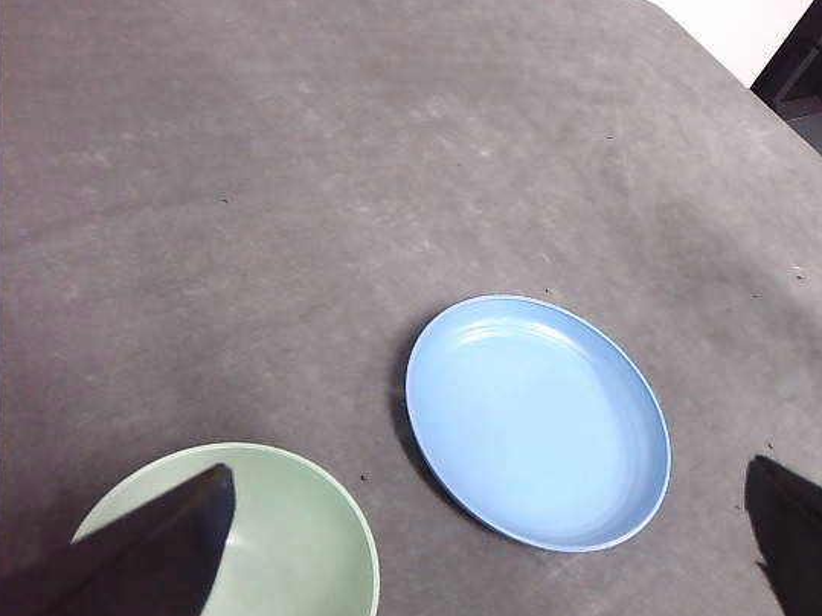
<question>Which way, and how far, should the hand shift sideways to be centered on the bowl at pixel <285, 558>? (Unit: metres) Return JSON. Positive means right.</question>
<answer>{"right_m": -0.111}</answer>
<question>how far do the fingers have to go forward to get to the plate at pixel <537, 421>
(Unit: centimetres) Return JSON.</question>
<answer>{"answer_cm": 33.4}</answer>
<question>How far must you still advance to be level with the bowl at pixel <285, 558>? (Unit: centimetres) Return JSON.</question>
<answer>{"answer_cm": 19.4}</answer>
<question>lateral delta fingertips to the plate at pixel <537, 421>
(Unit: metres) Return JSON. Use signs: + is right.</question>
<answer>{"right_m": 0.031}</answer>
